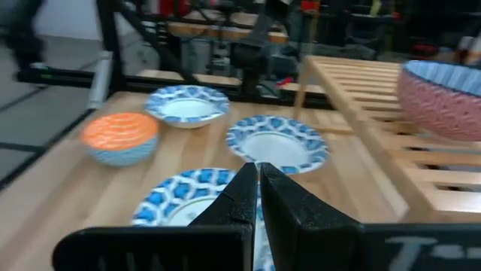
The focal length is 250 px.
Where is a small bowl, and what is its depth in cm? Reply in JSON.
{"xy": [119, 136], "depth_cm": 45.7}
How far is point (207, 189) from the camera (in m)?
0.366
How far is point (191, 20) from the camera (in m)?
1.671
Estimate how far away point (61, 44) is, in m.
3.412
